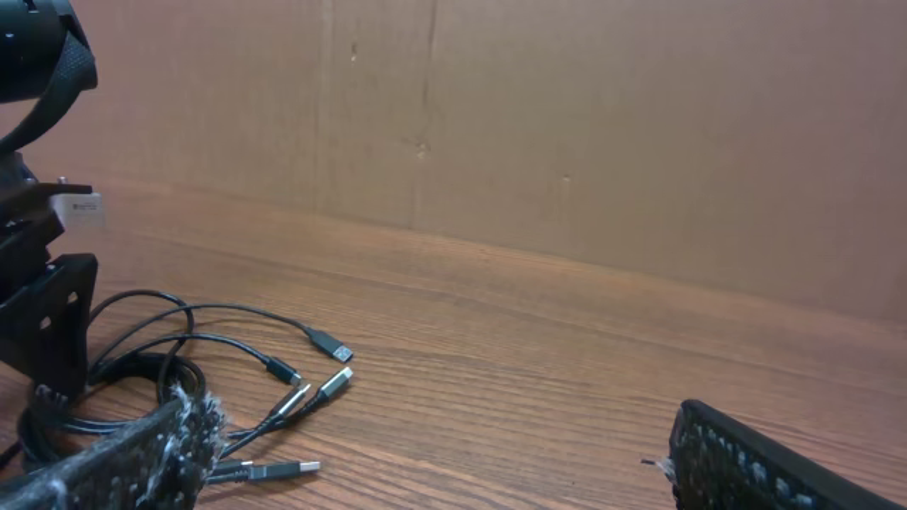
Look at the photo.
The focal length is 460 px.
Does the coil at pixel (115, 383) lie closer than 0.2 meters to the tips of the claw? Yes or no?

No.

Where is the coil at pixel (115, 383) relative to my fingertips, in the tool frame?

Left by 0.246 meters, down by 0.155 meters and forward by 0.191 meters.

